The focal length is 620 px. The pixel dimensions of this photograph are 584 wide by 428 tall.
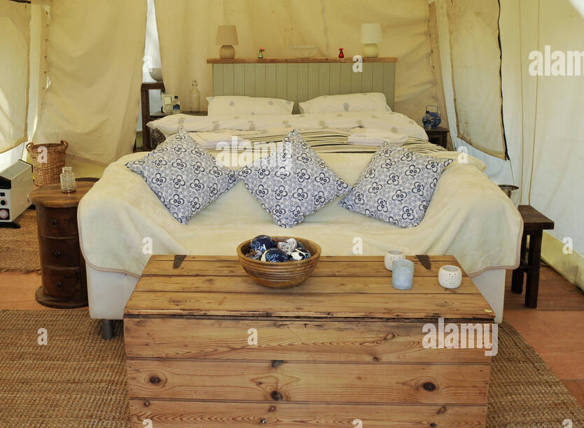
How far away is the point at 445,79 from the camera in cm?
514

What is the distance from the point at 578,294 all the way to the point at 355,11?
297 cm

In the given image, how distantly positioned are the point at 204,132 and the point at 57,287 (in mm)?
1422

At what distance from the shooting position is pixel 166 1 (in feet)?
17.3

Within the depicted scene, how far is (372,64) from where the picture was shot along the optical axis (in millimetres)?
4949

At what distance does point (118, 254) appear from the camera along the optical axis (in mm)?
2630

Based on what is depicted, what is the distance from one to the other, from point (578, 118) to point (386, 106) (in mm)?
1627

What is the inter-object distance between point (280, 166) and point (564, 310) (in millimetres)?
1579

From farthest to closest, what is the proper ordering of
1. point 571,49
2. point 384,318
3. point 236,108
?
point 236,108 > point 571,49 > point 384,318

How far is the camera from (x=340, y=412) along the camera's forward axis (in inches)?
79.5

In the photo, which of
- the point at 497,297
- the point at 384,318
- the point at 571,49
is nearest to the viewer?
the point at 384,318

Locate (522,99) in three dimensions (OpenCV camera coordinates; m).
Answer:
(1.45, -0.73, 4.00)

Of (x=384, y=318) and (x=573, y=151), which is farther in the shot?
(x=573, y=151)

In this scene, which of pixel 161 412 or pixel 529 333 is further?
pixel 529 333

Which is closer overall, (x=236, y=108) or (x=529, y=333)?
(x=529, y=333)

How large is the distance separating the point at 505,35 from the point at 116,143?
336cm

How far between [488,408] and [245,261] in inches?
41.5

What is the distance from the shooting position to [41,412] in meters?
2.24

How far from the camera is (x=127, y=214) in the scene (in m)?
2.63

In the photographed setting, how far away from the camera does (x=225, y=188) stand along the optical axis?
313 cm

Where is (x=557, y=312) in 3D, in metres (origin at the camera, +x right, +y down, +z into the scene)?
(1.30, 0.48, 3.17)

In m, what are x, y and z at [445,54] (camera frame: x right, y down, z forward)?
(1.23, -1.30, 5.06)

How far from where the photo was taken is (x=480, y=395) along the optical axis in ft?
6.55
